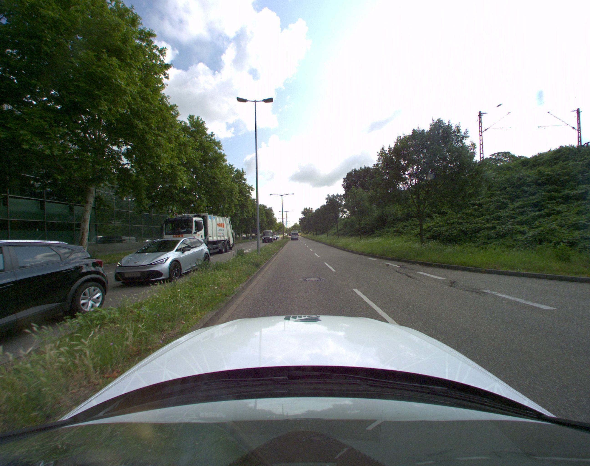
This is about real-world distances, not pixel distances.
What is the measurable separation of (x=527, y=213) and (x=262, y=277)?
1622cm

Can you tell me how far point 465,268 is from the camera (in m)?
9.27

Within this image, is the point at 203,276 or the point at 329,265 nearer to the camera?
the point at 203,276

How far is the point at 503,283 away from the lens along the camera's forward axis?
6536mm

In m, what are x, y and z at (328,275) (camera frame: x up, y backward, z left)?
(-1.63, -8.30, -1.12)

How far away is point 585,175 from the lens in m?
13.9

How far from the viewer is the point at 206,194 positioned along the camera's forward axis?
2756cm

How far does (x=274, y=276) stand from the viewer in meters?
8.28

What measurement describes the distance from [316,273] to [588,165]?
20.0 meters

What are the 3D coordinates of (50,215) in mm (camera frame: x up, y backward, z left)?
(2180, -29584, 33305)

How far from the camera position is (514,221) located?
13.3m

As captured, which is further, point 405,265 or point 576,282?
point 405,265

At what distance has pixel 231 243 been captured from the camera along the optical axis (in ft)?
76.4

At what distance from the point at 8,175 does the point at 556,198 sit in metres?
33.4

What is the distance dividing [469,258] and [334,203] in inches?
1407

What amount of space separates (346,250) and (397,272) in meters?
11.8

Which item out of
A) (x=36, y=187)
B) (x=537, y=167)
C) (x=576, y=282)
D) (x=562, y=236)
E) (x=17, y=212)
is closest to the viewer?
(x=576, y=282)

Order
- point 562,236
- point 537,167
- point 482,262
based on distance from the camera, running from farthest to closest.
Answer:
point 537,167, point 562,236, point 482,262

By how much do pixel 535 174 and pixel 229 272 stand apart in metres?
22.0

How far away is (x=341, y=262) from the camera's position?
1199 cm

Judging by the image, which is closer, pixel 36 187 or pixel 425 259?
pixel 425 259

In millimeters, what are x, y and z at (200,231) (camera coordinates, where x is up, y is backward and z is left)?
(-3, -16885, 7547)

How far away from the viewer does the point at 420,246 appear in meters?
15.8
